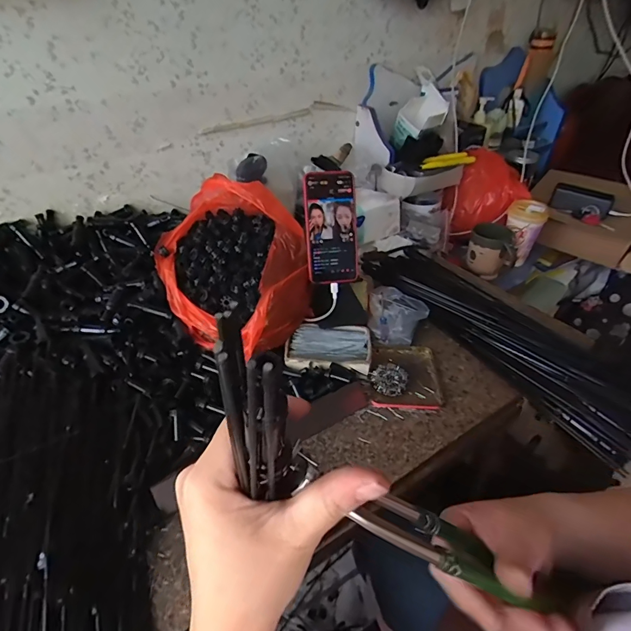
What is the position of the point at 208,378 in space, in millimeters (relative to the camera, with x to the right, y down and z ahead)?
(-148, 88, 557)

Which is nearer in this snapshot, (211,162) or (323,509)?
(323,509)

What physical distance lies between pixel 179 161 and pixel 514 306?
710 millimetres

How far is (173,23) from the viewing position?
676 mm

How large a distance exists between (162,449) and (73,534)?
125 mm

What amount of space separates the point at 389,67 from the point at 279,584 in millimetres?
1051

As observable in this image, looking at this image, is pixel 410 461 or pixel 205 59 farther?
pixel 205 59

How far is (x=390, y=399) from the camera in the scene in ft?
1.863

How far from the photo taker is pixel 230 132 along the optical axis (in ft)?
2.696

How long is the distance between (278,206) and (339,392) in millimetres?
311

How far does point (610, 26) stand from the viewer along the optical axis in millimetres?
1106

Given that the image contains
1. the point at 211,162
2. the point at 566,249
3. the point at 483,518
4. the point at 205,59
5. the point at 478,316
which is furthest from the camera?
the point at 566,249

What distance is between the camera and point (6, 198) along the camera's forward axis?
670mm

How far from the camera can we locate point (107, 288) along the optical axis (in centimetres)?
65.0

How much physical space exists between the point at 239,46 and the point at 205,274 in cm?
46.0

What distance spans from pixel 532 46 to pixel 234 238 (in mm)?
1011

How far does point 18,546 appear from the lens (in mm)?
365

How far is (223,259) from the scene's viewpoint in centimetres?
62.9

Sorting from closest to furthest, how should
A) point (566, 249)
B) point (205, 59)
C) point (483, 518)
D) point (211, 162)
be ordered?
1. point (483, 518)
2. point (205, 59)
3. point (211, 162)
4. point (566, 249)

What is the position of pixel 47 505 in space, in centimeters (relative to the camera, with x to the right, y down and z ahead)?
(-26.3, 18.7, 39.4)

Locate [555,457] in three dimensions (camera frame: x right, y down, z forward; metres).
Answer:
(0.744, 0.440, 1.243)

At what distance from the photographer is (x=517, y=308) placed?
0.744 metres

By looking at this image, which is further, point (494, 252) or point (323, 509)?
point (494, 252)
